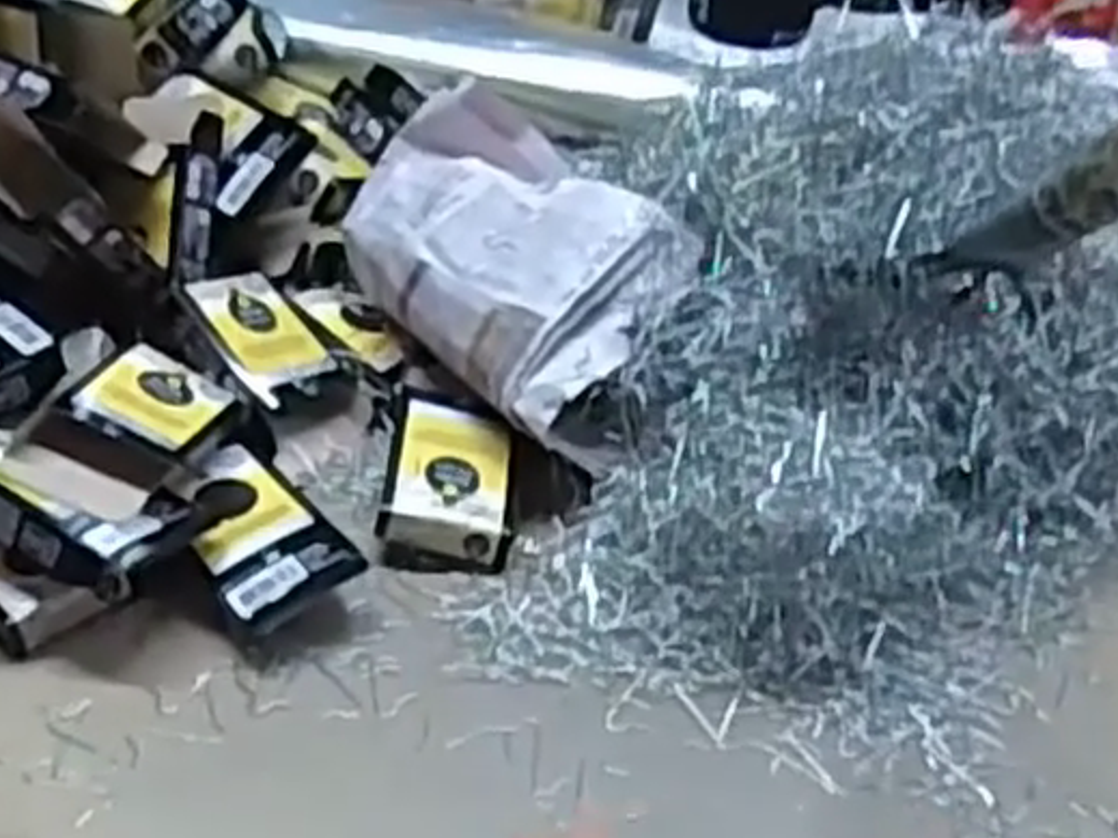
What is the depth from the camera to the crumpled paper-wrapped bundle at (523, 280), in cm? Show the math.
Edges: (369, 173), (633, 354)
True size across the line of sight ≈ 13.8 cm
Apparent size = √((633 − 369)² + (354 − 173)²) = 320 px
Focal length ≈ 1440 px
Depth = focal length × true size ÷ apparent size = 1440 × 13.8 ÷ 320 = 62.1 cm
